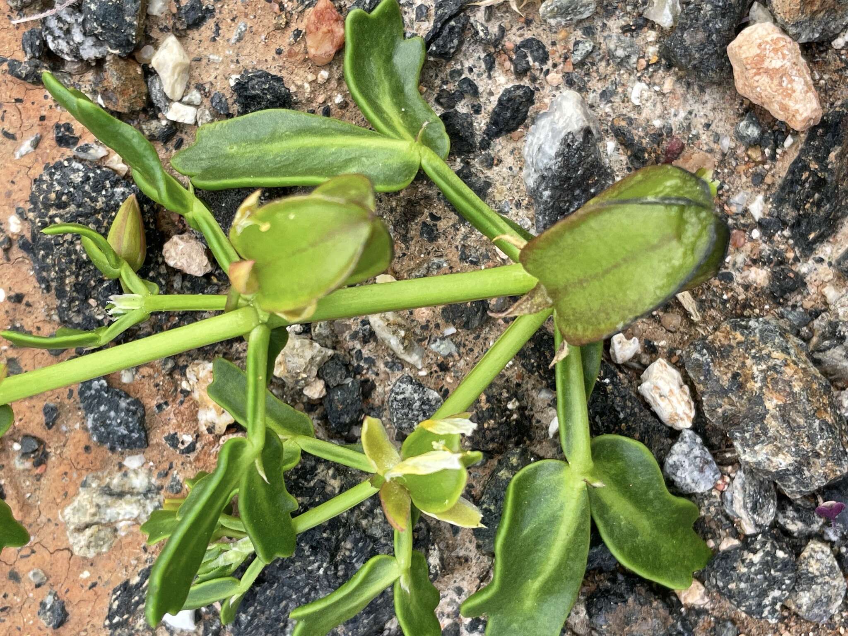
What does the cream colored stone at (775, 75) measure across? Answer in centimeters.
0.7 cm

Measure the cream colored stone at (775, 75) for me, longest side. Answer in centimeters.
1.2 cm

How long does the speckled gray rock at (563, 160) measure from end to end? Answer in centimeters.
1.4 cm

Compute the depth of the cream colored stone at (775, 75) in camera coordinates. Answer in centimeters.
11.5 cm

